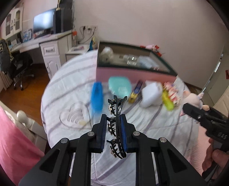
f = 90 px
- Give me the direct distance from the teal-lidded container seen at x=120, y=87 to the black hair clip seen at x=117, y=123. Answer in a sentence.
- The teal-lidded container seen at x=120, y=87 and the black hair clip seen at x=117, y=123 are 99 millimeters apart.
- Estimate, in the real 3D scene, the distance from the striped tablecloth seen at x=150, y=128 to the blue brush seen at x=97, y=97. Answer in a sentence.
- Measured in 3D, the distance from the striped tablecloth seen at x=150, y=128 to the blue brush seen at x=97, y=97 is 130 millimeters.
- So is the black hair clip seen at x=117, y=123 further from the camera than 200 millimeters, would you say? Reply YES or NO.
- NO.
- I need the actual distance from the point at x=170, y=138 to the point at x=161, y=29, not the on-screen one. Answer in a sentence.
- Going straight from the point at x=170, y=138 to the point at x=161, y=29 covers 1606 millimeters.
